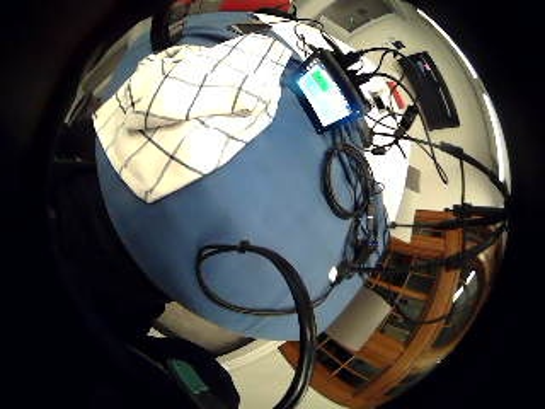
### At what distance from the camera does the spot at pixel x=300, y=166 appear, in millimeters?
202 mm from the camera.

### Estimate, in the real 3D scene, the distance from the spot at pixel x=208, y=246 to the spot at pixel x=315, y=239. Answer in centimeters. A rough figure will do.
Roughly 17 cm.

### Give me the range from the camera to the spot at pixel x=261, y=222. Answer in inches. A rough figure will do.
Close to 7 in.

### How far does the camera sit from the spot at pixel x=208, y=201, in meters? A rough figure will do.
Depth: 0.14 m.

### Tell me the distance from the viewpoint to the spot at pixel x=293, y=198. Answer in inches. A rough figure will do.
Looks like 8 in.

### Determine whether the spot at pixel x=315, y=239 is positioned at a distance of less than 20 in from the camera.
Yes

